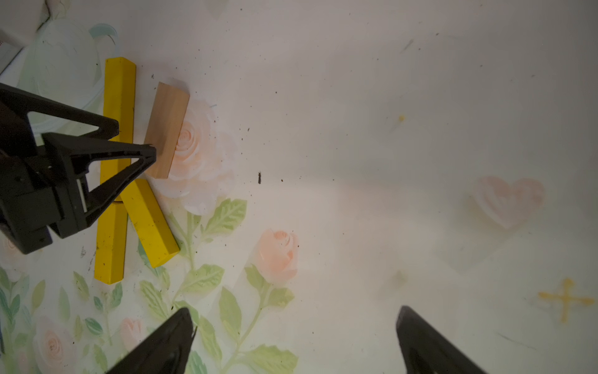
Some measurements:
To fit around the tan block seen at (167,130), the fingers should spread 1.4in.
The real-world distance between the tan block seen at (167,130) and the straight stem seen at (111,243) is approximately 5.7in.
